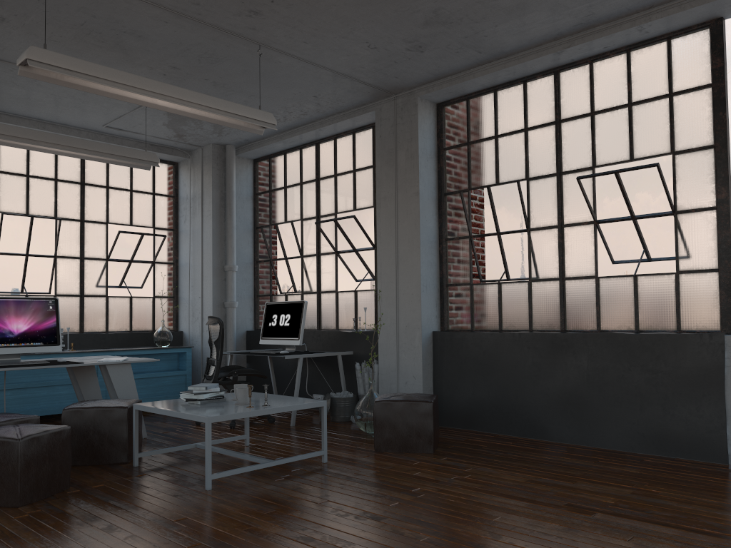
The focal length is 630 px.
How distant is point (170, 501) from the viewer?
364 cm

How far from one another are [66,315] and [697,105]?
22.2 feet

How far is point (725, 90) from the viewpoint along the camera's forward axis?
4520 mm

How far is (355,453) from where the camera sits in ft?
15.9

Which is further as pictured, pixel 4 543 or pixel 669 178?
pixel 669 178

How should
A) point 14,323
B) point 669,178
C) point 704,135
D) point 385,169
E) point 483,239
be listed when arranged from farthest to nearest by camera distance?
1. point 669,178
2. point 385,169
3. point 483,239
4. point 14,323
5. point 704,135

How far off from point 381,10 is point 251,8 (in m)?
0.93

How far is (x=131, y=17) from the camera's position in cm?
463

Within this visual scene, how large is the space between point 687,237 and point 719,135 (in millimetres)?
750

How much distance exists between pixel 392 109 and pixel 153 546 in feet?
15.4

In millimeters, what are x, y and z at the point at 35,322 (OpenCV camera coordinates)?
(-2800, 259, 5367)

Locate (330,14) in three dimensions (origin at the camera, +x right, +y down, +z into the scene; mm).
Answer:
(-258, -2027, 4628)

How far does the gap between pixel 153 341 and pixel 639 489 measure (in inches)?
240

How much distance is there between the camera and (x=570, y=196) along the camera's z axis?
5.35 meters

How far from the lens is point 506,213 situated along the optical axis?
224 inches

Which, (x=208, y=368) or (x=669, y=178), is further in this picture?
(x=669, y=178)

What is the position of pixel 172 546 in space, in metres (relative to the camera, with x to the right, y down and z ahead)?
(-0.89, 1.17, 2.91)

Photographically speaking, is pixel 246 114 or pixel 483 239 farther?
pixel 483 239

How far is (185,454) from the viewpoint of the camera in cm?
489

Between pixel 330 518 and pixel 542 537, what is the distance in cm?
106

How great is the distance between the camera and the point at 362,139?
278 inches

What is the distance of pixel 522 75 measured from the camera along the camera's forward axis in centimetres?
560

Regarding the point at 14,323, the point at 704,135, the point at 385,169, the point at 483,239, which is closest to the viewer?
the point at 704,135
